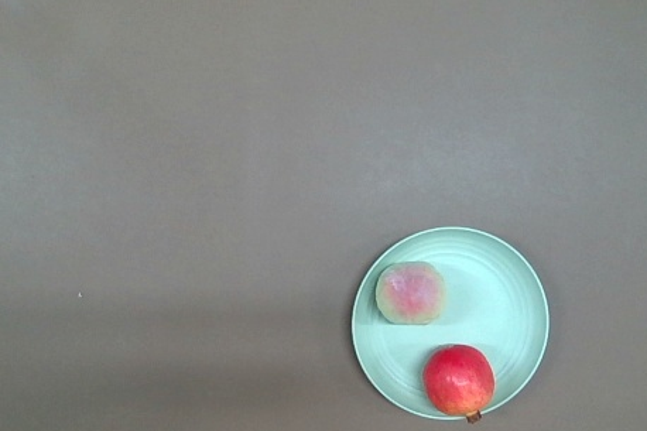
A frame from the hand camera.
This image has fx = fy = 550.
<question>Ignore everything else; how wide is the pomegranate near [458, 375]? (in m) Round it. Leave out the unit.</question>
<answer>0.08</answer>
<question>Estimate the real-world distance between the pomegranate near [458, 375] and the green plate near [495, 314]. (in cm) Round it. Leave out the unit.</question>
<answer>10</answer>
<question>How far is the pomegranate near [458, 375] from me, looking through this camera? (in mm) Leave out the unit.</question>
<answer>591</answer>
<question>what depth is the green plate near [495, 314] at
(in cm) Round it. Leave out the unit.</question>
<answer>64</answer>
